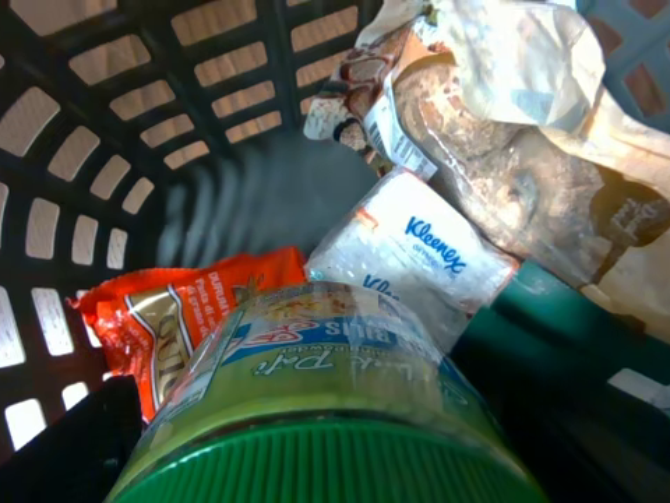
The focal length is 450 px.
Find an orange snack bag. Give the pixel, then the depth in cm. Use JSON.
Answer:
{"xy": [145, 329], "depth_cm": 15.4}

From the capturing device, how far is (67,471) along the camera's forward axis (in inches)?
2.49

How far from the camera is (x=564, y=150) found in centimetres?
14.6

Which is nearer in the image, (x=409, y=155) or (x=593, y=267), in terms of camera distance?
(x=593, y=267)

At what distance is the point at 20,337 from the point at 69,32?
83 mm

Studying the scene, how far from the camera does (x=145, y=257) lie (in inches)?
7.93

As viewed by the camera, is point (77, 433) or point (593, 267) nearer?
point (77, 433)

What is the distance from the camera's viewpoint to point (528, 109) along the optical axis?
0.116 metres

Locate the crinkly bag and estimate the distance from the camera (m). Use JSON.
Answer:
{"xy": [515, 140], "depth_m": 0.141}

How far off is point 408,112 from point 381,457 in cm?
11.6

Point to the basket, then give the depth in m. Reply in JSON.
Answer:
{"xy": [27, 140], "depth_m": 0.128}

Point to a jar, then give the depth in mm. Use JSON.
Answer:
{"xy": [307, 355], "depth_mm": 76}

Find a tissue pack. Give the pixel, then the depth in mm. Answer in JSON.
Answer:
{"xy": [415, 263], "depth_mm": 142}

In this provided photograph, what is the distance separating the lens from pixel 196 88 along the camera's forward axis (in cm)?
15.7

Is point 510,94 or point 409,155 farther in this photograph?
point 409,155

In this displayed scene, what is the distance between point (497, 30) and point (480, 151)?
37 mm

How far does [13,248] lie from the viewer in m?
0.130

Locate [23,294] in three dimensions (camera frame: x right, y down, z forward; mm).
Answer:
(-91, 12, 130)

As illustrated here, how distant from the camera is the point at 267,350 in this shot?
79 millimetres

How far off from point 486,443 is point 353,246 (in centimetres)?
8.4

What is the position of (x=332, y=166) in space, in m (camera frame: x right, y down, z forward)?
(-0.001, -0.040, 0.215)

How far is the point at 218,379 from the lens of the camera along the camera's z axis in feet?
0.246
